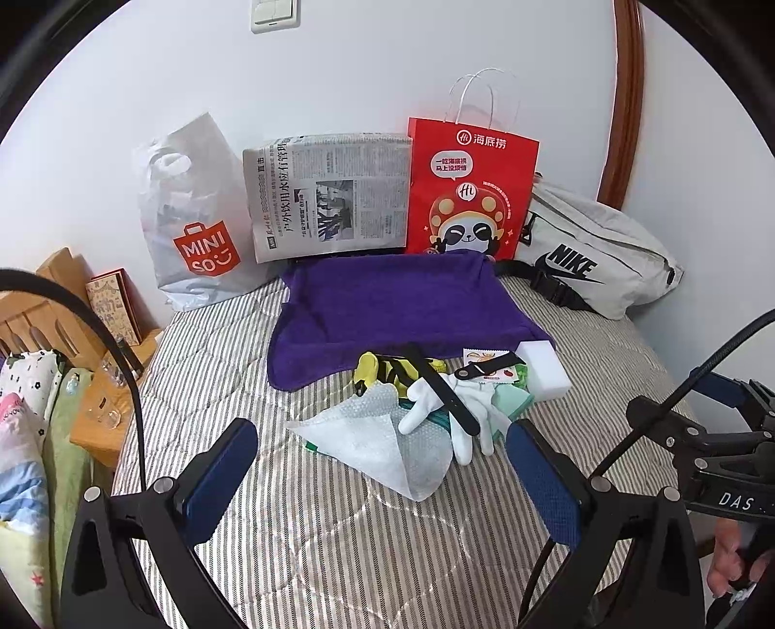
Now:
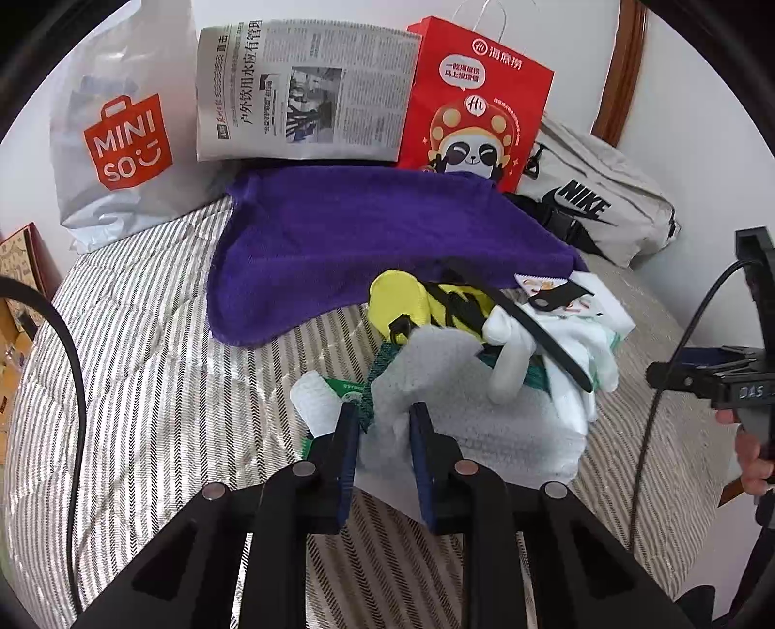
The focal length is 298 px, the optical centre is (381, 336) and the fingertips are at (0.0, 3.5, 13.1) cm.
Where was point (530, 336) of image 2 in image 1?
[436, 397]
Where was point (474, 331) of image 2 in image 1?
[404, 392]
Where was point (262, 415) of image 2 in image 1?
[290, 426]
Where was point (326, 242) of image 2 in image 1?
[345, 321]
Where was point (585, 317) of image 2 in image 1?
[500, 383]
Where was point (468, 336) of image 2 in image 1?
[390, 397]
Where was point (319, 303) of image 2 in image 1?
[331, 367]
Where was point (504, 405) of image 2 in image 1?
[405, 435]
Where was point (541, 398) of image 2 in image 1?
[441, 436]
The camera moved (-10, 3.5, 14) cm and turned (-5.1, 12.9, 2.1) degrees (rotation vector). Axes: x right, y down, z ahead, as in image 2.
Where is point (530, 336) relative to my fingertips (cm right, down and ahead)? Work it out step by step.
Same point in image 1: (436, 397)
Lens distortion: too large to triangulate
Depth ≈ 16.5 cm
Right of the camera ≈ 9.0 cm
Down from the camera ≈ 0.0 cm
From the fingertips = (right, down, depth) − fingertips = (9.0, 0.0, 16.5) − (0.0, 3.5, 13.1) = (9.0, -3.5, 3.4) cm
Would closing now pinch that exact spot? no
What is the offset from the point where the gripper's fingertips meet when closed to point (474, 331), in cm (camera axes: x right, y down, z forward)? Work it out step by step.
Same point in image 1: (404, 392)
Lens distortion: small
Without the rotation = (404, 392) rotated by (5.1, -12.9, -2.1) degrees = (338, 365)
Shift in x = 338 − 474 = -136 px
Pixels from centre = 338 − 381 = -43 px
Depth = (focal length × move right − pixels from centre × move ahead) ÷ shift = (298 × (-10) − (-43) × 14) ÷ (-136) = (-2980 − (-602)) ÷ (-136) = -2378 ÷ (-136) = 17.5 cm
Right of the camera ≈ 5.7 cm
Down from the camera ≈ -0.3 cm
From the fingertips = (right, down, depth) − fingertips = (5.7, -0.3, 17.5) − (0.0, 3.5, 13.1) = (5.7, -3.8, 4.4) cm
Would closing now pinch that exact spot? no
